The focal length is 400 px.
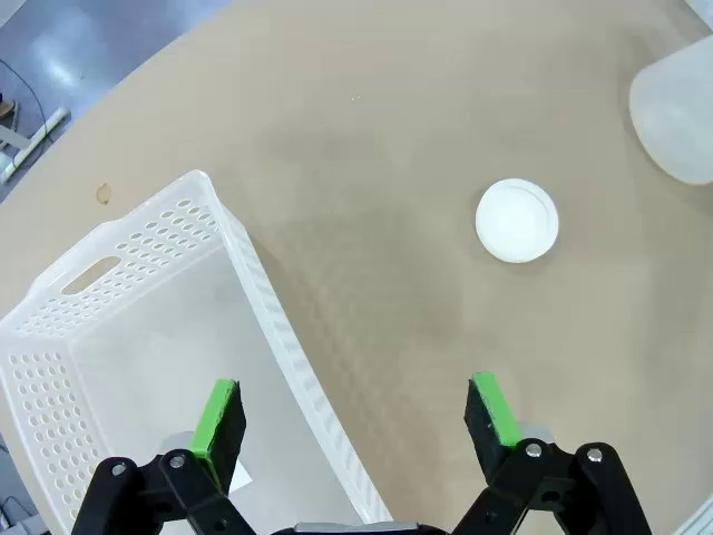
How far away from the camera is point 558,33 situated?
263 mm

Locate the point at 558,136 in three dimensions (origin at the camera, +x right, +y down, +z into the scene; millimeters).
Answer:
(146, -99, 253)

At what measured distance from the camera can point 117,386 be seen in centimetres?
25.9

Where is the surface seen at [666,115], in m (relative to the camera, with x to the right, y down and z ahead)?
(0.222, -0.114, 0.209)

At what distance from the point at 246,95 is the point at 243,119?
0.02 meters

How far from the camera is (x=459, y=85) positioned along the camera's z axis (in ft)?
0.87

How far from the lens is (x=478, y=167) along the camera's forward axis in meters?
0.26

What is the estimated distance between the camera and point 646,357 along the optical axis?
0.23 m

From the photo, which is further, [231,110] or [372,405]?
[231,110]

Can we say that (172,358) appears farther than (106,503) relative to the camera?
Yes

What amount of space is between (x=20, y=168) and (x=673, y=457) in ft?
6.97

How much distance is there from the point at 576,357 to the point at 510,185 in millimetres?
121

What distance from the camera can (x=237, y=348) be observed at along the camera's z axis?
25.2 cm

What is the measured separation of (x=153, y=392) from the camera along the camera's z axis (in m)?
0.26

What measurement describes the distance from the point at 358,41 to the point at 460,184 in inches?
5.51

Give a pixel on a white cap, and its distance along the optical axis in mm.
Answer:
[516,220], 242 mm

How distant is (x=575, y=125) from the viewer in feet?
0.83

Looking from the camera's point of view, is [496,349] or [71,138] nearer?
[496,349]
